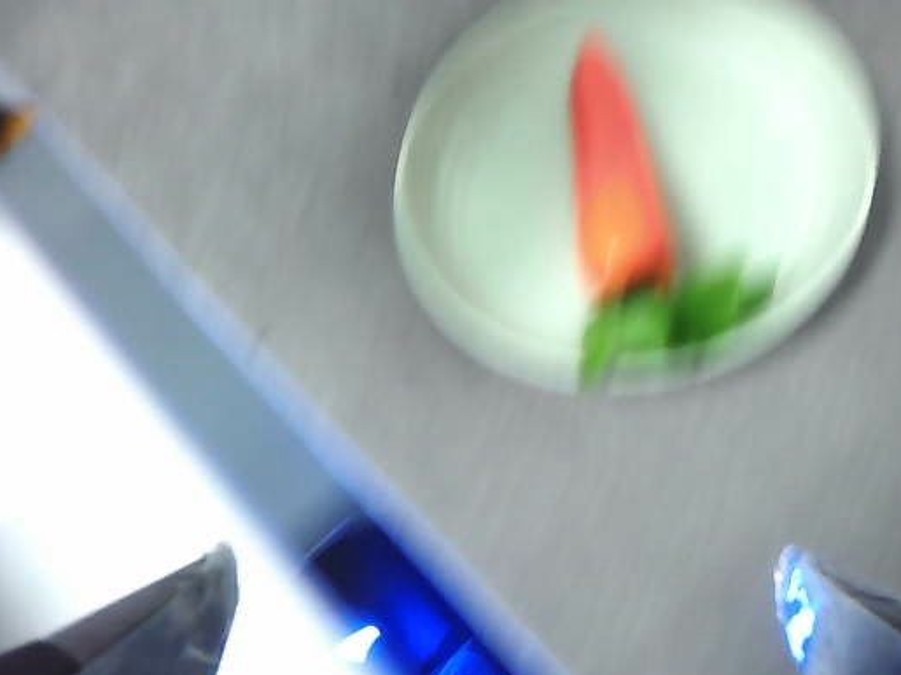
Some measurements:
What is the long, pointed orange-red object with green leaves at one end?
A carrot
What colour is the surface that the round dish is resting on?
Grey
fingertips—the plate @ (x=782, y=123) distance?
About 28.0 centimetres
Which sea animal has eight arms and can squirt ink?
An octopus
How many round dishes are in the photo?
There is one round dish.
